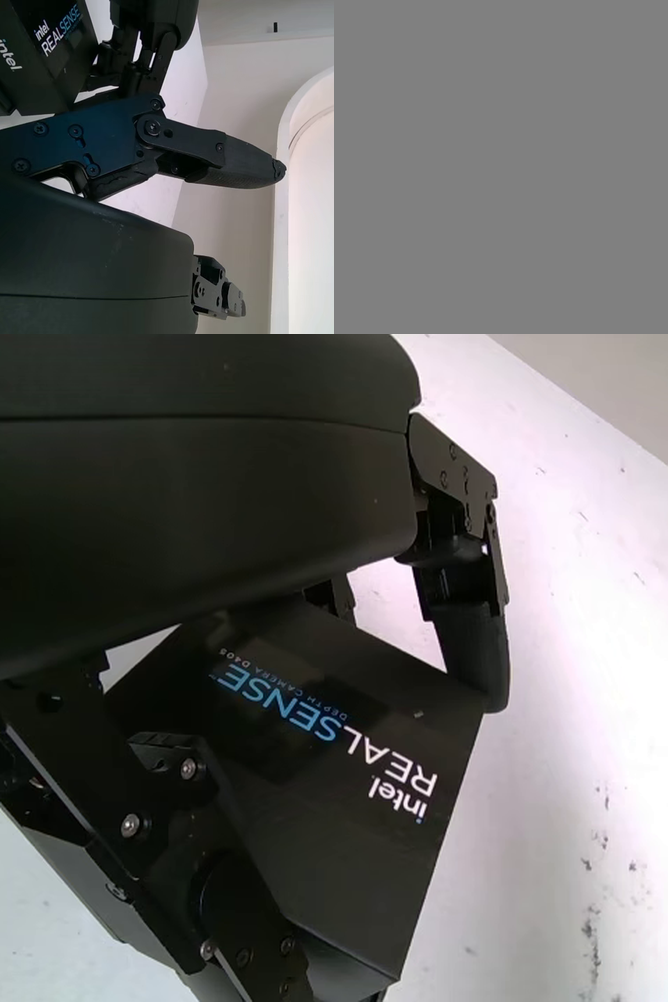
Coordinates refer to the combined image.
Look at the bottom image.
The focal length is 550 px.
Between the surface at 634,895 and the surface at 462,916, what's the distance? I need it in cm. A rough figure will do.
About 10 centimeters, straight-line.

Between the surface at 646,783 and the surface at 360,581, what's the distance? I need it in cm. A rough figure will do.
About 19 centimeters, straight-line.

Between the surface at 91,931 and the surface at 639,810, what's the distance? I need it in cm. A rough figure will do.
About 26 centimeters, straight-line.

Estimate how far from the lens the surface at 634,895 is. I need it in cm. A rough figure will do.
25 centimeters from the camera.

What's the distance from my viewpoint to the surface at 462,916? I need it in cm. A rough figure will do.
That's 22 centimeters.

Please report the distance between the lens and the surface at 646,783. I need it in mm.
About 290 millimeters.

